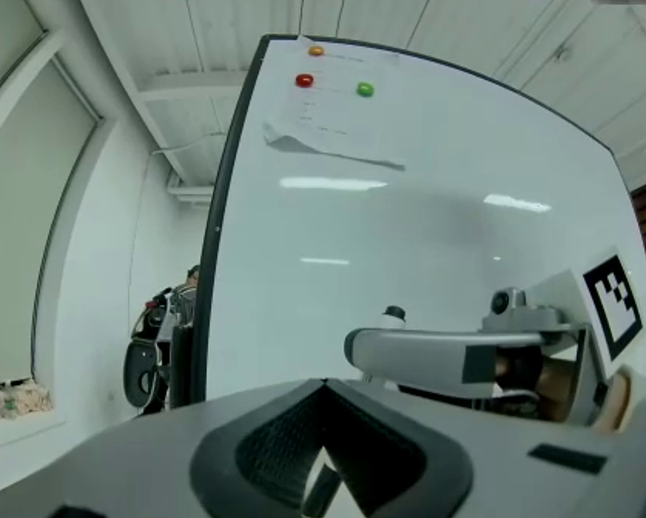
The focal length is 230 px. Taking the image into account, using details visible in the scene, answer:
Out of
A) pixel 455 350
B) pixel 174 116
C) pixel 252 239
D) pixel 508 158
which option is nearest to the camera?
pixel 455 350

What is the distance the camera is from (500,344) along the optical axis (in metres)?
0.08

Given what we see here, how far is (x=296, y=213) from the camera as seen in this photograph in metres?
0.27

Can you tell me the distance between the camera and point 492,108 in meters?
0.36

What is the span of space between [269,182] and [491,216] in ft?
1.02

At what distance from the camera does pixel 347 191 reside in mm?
279

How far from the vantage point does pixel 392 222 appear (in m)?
0.28

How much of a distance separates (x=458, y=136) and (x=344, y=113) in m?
0.19

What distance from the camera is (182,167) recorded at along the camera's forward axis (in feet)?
7.54

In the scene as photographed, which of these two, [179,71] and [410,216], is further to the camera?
[179,71]

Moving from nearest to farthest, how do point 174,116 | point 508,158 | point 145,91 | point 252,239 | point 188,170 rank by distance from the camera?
point 252,239
point 508,158
point 145,91
point 174,116
point 188,170

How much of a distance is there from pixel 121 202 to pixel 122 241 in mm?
354

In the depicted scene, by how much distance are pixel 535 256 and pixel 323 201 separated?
341 millimetres

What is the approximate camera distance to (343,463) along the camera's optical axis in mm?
83

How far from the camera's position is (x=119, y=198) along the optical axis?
5.369ft

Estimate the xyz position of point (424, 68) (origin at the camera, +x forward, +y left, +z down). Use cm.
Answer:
(36.4, -19.7, -37.5)

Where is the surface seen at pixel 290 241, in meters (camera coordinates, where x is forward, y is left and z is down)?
(0.258, 0.036, -0.020)

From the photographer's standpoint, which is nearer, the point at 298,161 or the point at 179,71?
the point at 298,161

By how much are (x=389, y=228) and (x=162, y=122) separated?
7.886 ft

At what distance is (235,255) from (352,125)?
0.782 ft

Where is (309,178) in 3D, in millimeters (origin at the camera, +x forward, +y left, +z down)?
(278, 17, -100)

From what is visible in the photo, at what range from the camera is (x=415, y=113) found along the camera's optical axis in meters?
0.33

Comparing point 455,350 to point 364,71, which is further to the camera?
point 364,71
